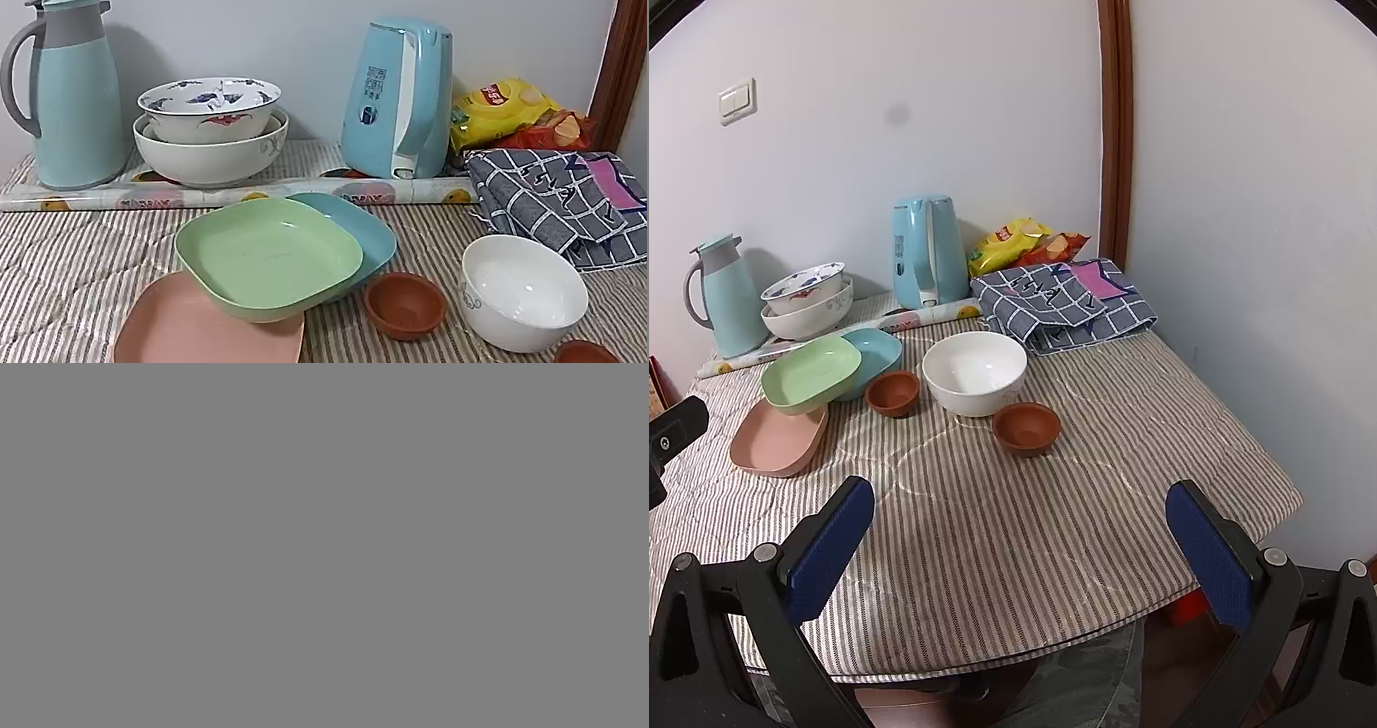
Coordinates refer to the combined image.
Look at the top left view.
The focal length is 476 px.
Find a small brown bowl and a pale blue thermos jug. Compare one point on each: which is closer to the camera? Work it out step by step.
Small brown bowl: at (406, 304), depth ≈ 42.4 cm
Pale blue thermos jug: at (74, 93), depth ≈ 47.0 cm
Compare the depths: 42.4 < 47.0
Closer: small brown bowl
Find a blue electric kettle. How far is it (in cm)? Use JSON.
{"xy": [398, 97], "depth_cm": 54.9}
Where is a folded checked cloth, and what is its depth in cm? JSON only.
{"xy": [576, 201], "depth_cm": 55.9}
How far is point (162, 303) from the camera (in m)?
0.385
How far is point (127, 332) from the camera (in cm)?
34.2
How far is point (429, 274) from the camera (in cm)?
47.6
